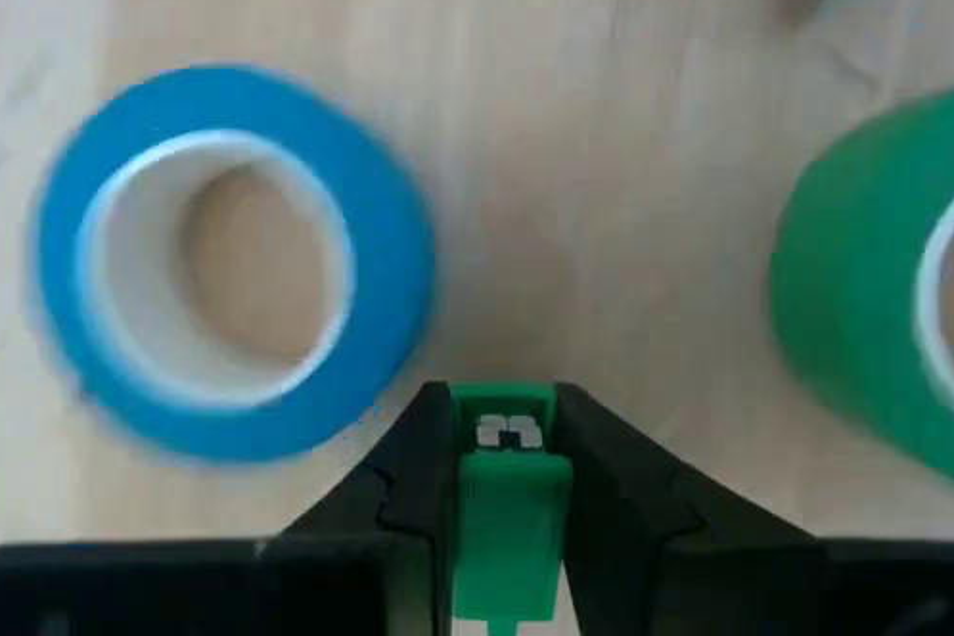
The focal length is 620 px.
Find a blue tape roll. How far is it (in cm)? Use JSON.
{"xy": [230, 261], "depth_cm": 12.0}
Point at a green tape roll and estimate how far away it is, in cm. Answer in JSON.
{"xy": [922, 305], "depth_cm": 8.2}
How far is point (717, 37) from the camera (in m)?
0.106
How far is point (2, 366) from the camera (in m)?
0.128
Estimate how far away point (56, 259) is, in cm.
9.8
